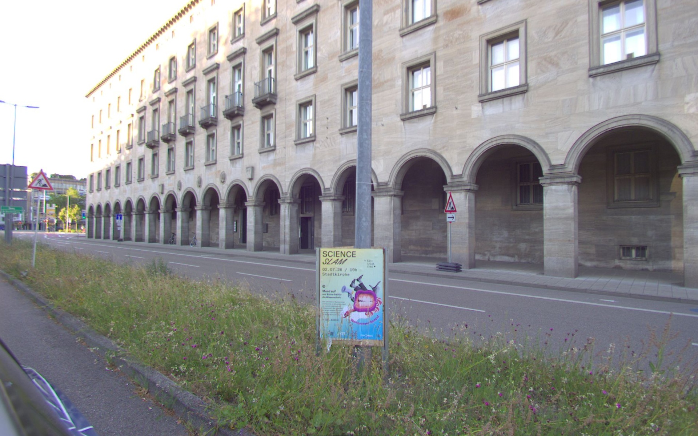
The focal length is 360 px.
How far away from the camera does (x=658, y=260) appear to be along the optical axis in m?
13.1

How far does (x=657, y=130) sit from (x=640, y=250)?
490 cm

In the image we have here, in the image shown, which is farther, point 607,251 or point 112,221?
point 112,221

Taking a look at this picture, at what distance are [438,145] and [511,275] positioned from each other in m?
5.87

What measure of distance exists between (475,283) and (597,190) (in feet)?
23.5

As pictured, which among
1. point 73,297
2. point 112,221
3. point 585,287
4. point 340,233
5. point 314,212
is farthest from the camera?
point 112,221

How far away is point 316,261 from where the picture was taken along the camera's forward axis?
18.5 m

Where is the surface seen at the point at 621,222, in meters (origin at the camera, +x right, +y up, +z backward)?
(10.66, -0.20, -13.94)

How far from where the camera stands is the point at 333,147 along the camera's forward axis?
19394mm

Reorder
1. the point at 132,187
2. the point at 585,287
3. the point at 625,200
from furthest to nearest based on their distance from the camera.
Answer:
the point at 132,187, the point at 625,200, the point at 585,287

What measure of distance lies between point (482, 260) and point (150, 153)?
1305 inches

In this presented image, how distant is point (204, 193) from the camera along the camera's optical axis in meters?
28.7

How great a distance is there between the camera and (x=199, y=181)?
29.2 metres

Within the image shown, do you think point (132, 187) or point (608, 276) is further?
point (132, 187)

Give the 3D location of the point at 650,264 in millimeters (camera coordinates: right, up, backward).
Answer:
(11267, -1698, -13290)

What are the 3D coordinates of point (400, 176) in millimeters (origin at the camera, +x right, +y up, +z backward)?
(2634, 1849, -16909)

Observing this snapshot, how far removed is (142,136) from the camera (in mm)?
38695

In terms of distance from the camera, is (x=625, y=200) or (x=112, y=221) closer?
(x=625, y=200)

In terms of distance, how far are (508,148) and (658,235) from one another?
6448 mm

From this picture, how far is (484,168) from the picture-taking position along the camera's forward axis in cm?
1743

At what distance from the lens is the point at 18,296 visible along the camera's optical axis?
7552 mm

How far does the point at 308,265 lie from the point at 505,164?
10.4m

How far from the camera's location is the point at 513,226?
1649cm
